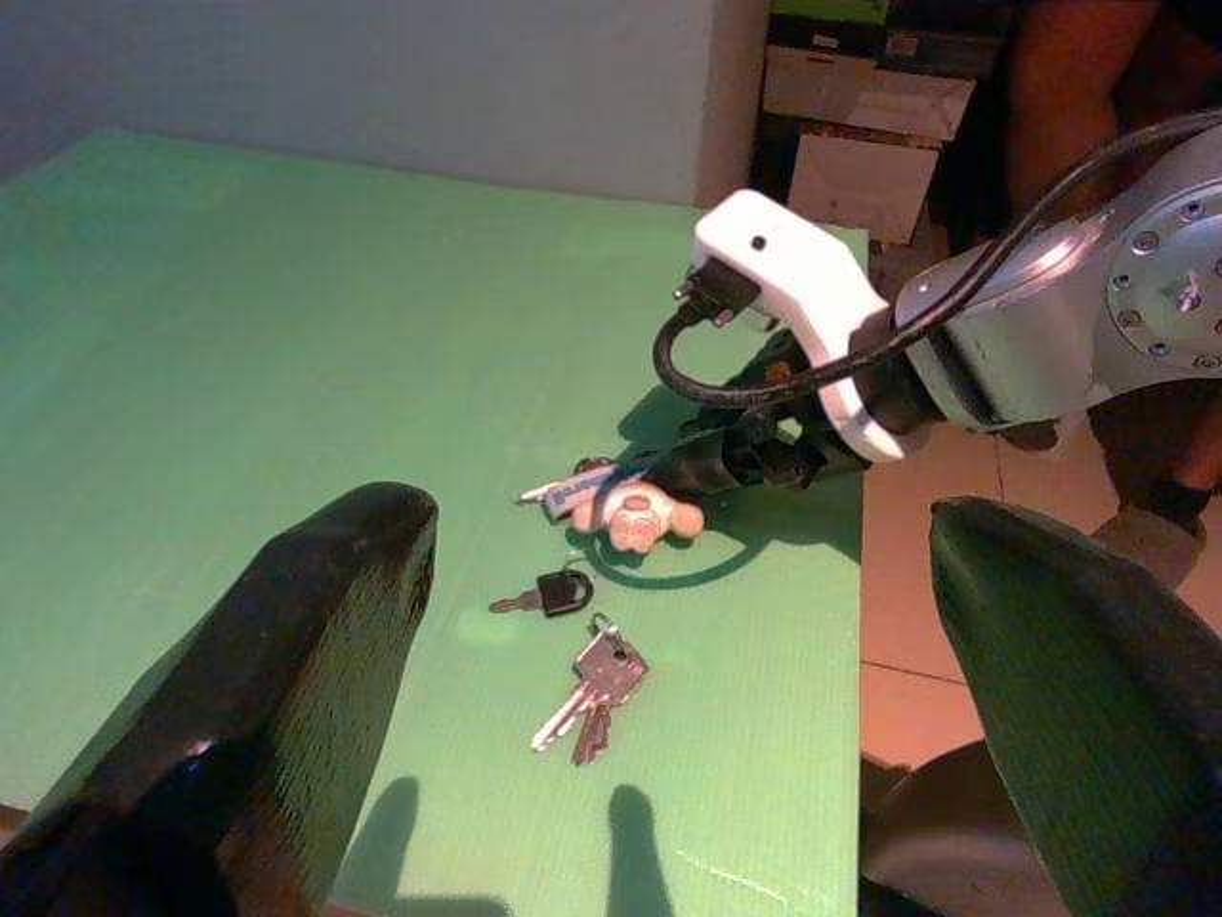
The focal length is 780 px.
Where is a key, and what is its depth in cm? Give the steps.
Location: (566, 591)
Opposite edges: (489, 608), (590, 586)
Span in pixels = sqrt((590 - 489)^2 + (608 - 586)^2) = 103 px
Actual span ≈ 4.1 cm
Distance from the camera = focal length * actual span / span in pixels = 780 * 4.1 / 103 = 31.0 cm
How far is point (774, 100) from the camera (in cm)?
99.2
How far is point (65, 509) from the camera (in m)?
0.33
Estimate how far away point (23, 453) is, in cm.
35.0
